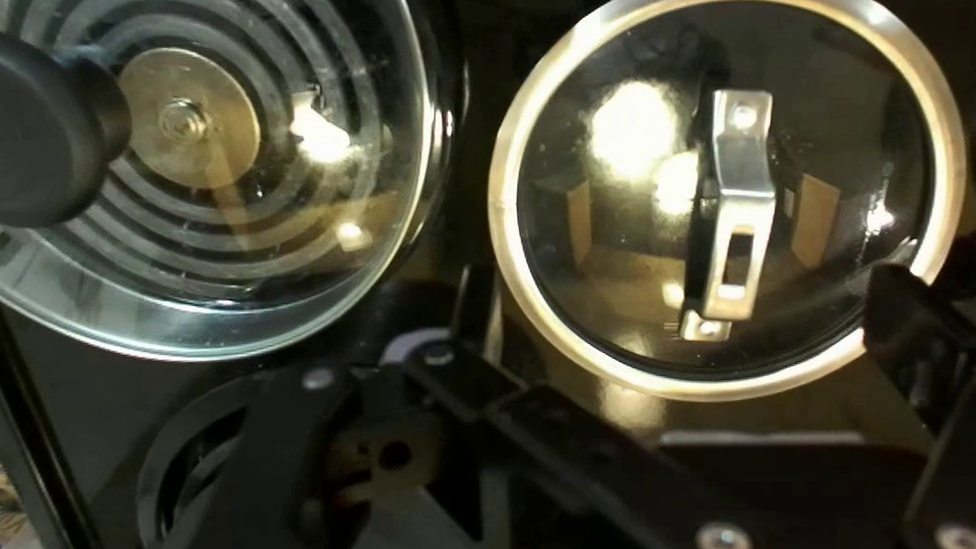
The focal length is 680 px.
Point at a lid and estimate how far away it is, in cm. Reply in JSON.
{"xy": [729, 159], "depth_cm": 22.7}
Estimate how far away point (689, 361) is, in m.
0.293
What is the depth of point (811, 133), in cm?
25.2
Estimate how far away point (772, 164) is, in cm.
25.5
